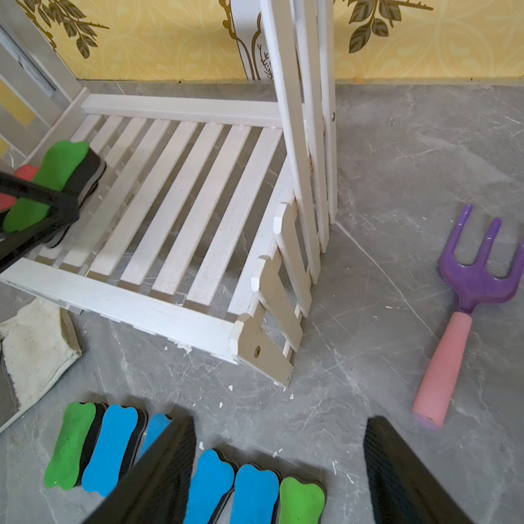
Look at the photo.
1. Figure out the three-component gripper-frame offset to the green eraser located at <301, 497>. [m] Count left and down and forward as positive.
-0.021, +0.180, +0.074
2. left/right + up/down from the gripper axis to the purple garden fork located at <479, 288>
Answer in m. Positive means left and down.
-0.204, +0.065
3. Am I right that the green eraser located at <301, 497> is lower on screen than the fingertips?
yes
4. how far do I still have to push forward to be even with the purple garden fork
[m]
0.194
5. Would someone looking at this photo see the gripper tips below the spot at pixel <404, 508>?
no
